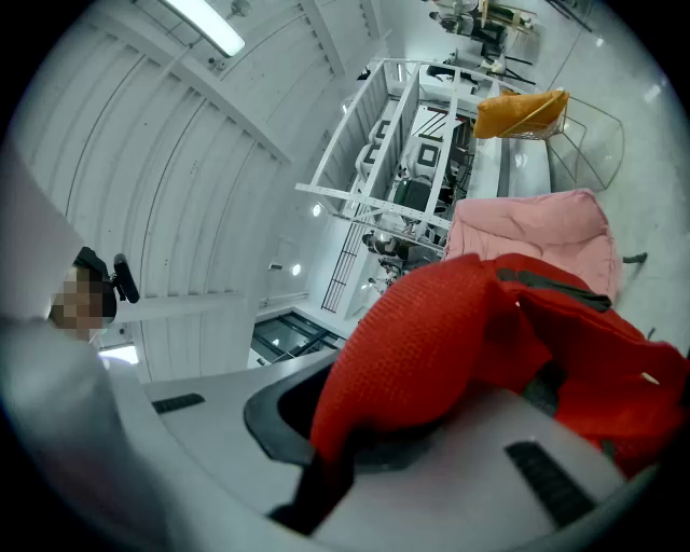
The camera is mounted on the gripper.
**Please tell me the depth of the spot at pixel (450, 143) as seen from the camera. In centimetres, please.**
83.1 cm

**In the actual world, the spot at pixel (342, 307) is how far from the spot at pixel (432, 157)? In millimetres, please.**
6262 mm

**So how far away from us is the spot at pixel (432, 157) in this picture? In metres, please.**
1.045 m

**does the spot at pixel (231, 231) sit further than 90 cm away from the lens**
Yes

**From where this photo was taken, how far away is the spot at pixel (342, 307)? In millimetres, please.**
6747 mm

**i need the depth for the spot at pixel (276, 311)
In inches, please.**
220.9 in

